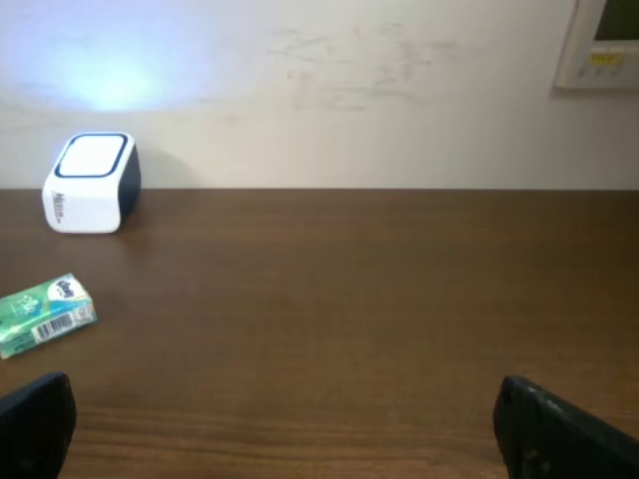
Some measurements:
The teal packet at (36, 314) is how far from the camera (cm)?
34.3 centimetres

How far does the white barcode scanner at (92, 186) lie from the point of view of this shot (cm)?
49.4 centimetres

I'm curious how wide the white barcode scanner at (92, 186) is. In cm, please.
11.3 centimetres

